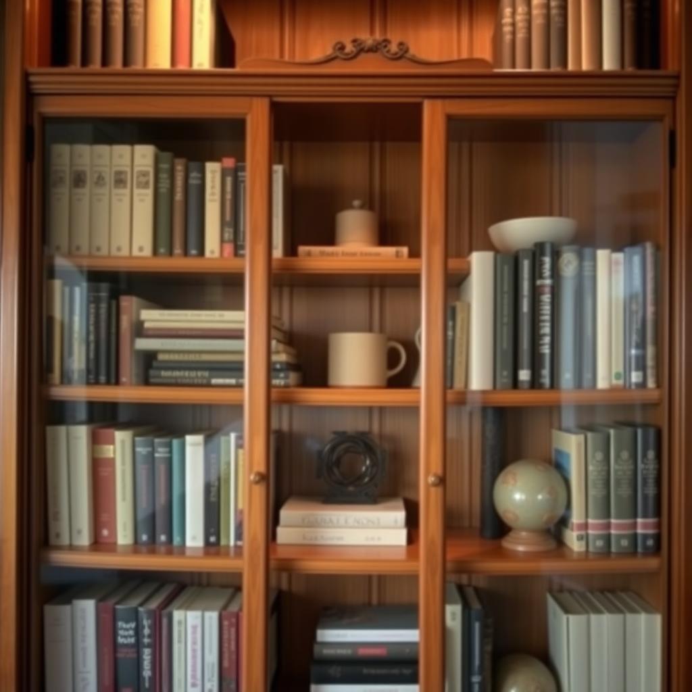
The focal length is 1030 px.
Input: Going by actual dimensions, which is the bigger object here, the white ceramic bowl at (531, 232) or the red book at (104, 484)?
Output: the red book
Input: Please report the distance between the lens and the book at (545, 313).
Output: about 189 cm
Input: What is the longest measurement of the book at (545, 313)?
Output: about 27 cm
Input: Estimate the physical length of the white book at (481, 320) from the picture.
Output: about 25 cm
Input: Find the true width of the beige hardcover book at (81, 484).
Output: about 4 cm
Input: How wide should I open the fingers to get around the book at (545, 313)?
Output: about 4 cm
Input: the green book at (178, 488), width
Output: about 2 cm
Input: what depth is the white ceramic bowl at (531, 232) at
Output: about 191 cm
